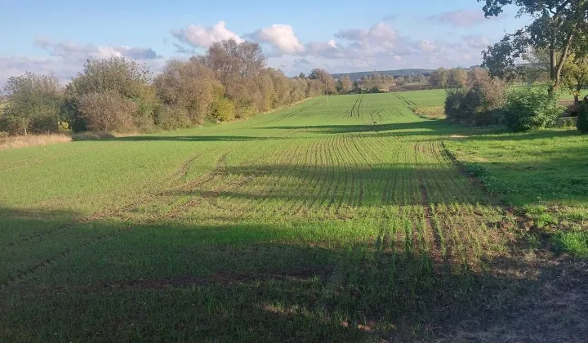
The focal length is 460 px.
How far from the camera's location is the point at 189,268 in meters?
7.85

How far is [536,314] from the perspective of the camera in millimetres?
5691

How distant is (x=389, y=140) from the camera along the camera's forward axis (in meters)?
31.0

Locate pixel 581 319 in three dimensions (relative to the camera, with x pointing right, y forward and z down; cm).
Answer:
(339, 548, 175)

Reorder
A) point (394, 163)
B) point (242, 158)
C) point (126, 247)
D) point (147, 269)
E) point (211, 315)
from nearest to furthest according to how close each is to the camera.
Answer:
point (211, 315)
point (147, 269)
point (126, 247)
point (394, 163)
point (242, 158)

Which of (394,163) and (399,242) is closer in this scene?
(399,242)

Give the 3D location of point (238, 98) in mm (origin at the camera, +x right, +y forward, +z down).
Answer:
(-9247, 77875, -12261)

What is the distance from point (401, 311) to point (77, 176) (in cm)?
1798

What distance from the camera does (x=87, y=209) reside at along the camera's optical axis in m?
13.8

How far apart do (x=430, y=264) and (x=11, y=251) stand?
330 inches

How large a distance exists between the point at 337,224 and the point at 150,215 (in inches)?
217

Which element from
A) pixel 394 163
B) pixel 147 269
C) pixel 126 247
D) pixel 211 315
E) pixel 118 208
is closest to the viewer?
pixel 211 315

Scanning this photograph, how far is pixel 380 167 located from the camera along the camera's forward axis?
61.9 ft

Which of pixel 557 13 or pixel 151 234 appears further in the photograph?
pixel 557 13

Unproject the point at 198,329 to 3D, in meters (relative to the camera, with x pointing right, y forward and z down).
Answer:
(-1.14, 5.54, 1.88)

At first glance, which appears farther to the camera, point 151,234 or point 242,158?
point 242,158

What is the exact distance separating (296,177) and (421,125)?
30.7 metres

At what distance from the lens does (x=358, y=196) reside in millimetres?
13594

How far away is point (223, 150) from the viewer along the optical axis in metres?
29.3

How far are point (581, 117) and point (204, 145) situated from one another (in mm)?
23307

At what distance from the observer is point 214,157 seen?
85.6ft

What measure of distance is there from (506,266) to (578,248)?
154cm

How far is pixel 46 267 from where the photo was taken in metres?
8.42
